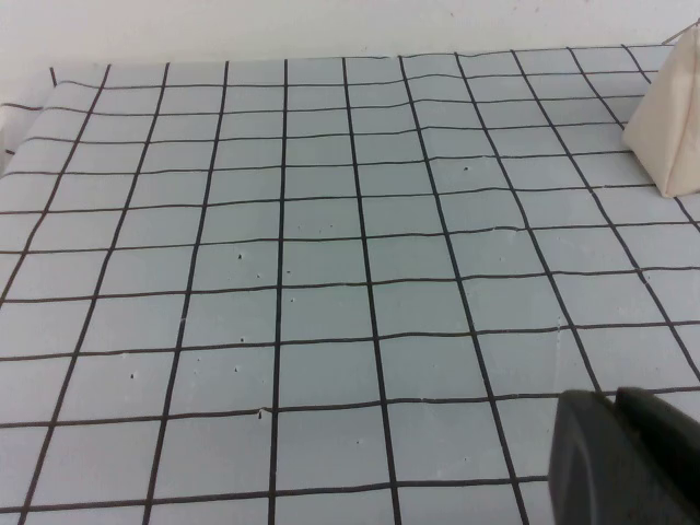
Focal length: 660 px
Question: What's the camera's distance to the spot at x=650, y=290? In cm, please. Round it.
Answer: Approximately 43 centimeters.

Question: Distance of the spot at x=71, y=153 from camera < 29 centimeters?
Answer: No.

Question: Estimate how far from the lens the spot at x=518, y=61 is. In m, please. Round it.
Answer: Maybe 0.68 meters.

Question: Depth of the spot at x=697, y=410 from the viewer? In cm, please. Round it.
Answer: 37 centimeters or so.

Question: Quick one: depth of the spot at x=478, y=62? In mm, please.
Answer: 683 millimeters, roughly.

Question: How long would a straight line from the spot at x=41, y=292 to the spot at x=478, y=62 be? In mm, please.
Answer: They're about 476 millimeters apart.

